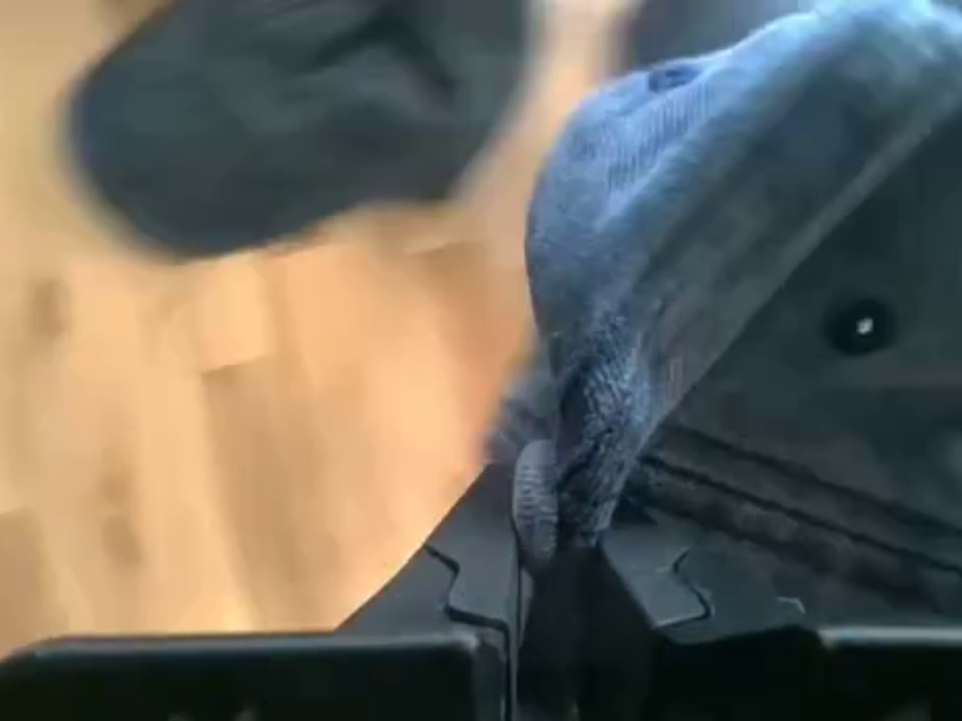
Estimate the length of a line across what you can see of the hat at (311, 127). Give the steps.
Real size ≈ 20.9 cm
Edge pixels: (71, 127), (492, 127)
Apparent size = 492 − 71 = 421 px
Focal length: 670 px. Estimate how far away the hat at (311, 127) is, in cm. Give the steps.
Distance = focal length × real size / apparent size = 670 × 20.9 / 421 = 33.3 cm
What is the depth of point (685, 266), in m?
0.090
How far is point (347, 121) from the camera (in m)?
0.305
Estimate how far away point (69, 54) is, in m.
0.372
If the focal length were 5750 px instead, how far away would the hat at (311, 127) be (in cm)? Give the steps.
Distance = focal length × real size / apparent size = 5750 × 20.9 / 421 = 285.5 cm
